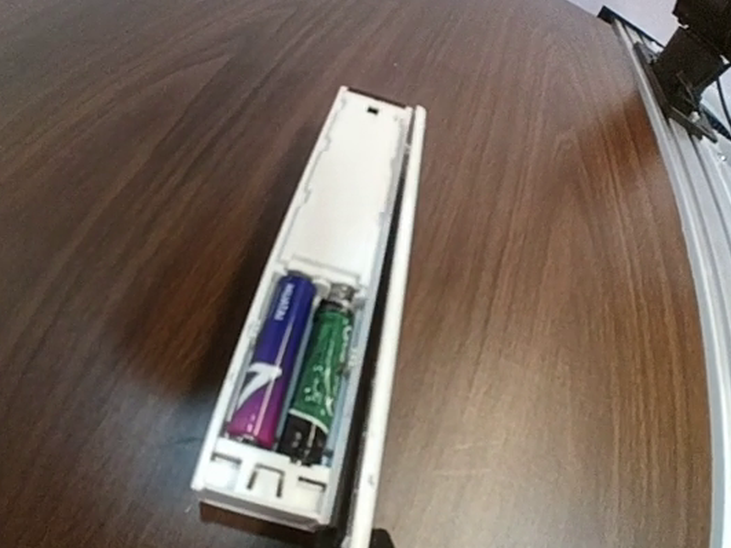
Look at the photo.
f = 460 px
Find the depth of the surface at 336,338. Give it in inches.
The depth is 4.3 in.
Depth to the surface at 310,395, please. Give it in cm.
I'd say 9.9 cm.
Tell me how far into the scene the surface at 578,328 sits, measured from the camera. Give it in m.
The camera is 0.164 m from the surface at 578,328.
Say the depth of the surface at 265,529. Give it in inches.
Approximately 3.9 in.
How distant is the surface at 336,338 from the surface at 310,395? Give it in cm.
~1.6 cm
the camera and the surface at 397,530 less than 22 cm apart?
yes
